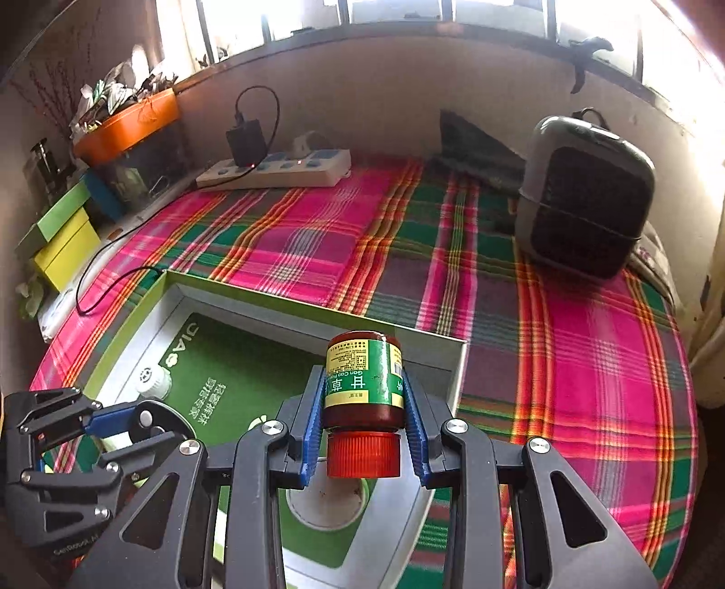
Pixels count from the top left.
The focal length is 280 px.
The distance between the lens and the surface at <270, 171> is 333 millimeters.
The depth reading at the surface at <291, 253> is 245 millimeters.
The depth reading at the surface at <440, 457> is 70 millimeters.
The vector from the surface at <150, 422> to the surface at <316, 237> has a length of 205 millimeters.
